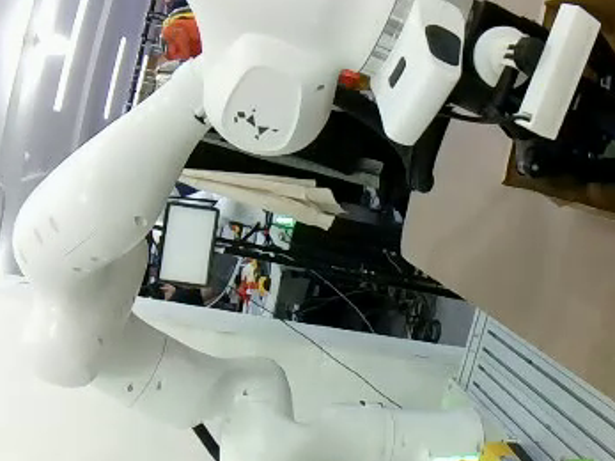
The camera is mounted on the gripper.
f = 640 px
- hey which is further back, the spot at pixel (268, 27) or the spot at pixel (417, 355)
Answer in a sentence.
- The spot at pixel (417, 355) is further.
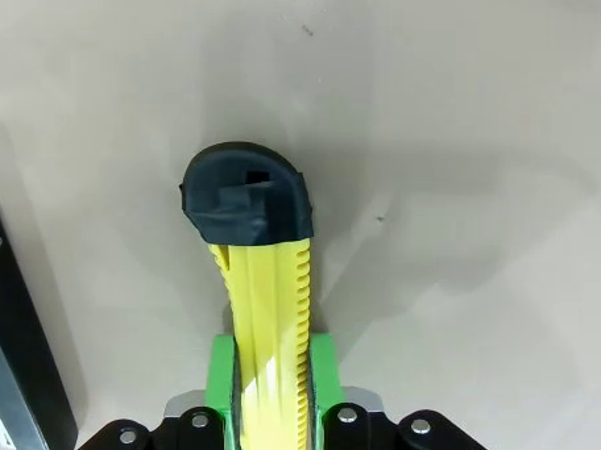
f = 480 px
- hey which is further back, the spot at pixel (266, 263) or the spot at pixel (156, 275)
Answer in a sentence.
- The spot at pixel (156, 275) is further.
